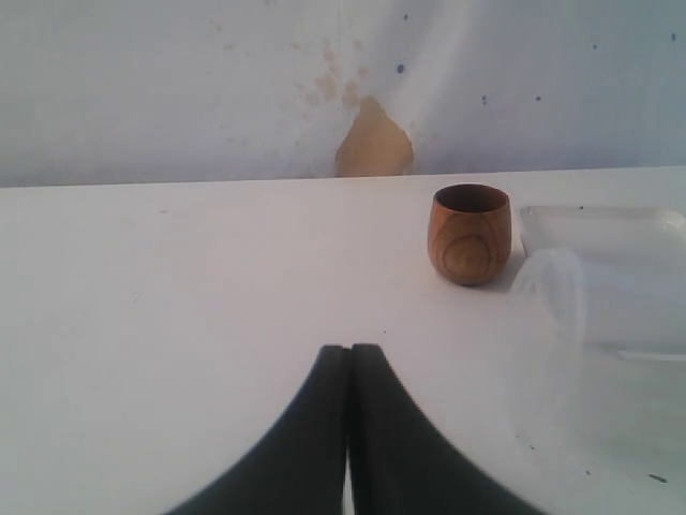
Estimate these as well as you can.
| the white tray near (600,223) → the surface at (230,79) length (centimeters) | 42 |
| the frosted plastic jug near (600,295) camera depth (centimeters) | 39 |
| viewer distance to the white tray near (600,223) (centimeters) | 49 |
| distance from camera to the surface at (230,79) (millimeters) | 604 |
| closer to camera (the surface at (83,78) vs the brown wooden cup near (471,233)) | brown wooden cup near (471,233) |
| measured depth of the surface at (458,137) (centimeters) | 62 |
